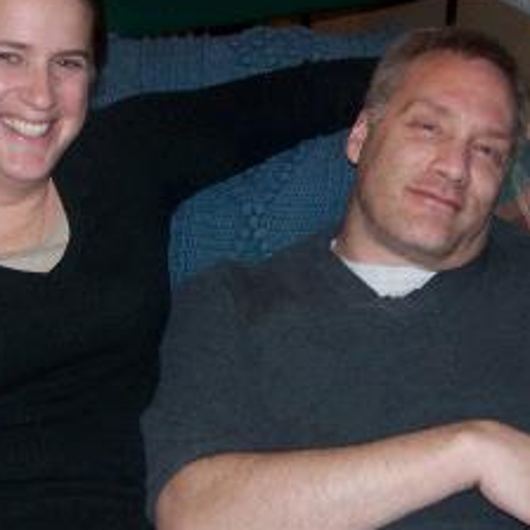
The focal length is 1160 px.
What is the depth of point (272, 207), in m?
1.673
